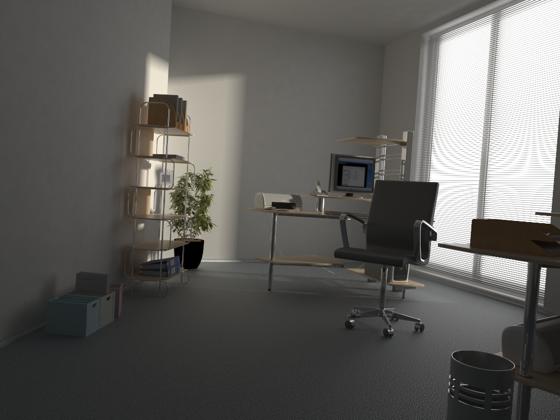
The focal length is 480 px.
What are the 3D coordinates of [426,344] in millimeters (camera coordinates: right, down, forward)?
(928, 852, 3065)

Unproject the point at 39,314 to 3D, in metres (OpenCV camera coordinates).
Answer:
(-1.46, 0.63, 2.94)

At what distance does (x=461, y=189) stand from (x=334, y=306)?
239 centimetres

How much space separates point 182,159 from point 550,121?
11.0 feet

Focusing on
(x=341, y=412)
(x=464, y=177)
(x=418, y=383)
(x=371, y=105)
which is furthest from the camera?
(x=371, y=105)

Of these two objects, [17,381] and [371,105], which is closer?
[17,381]

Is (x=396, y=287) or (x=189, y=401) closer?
(x=189, y=401)

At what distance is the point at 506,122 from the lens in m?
4.87

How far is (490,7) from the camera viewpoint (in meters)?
5.00

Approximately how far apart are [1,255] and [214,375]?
51.2 inches

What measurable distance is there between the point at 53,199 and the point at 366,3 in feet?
12.8

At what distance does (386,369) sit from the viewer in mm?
2575

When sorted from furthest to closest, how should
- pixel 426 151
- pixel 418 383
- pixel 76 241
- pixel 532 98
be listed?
pixel 426 151, pixel 532 98, pixel 76 241, pixel 418 383

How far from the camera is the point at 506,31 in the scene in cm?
480

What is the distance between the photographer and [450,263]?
17.6 ft

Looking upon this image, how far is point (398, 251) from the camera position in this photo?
11.7ft

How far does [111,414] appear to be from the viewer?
1.90 metres

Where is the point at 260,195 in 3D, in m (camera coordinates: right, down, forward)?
(-0.19, -0.13, 4.52)

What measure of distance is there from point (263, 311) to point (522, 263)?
2.51 metres

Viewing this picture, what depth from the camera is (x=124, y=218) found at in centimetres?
407

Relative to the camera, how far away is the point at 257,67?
6.04 m

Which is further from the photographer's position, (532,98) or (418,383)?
(532,98)

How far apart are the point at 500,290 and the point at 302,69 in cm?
354
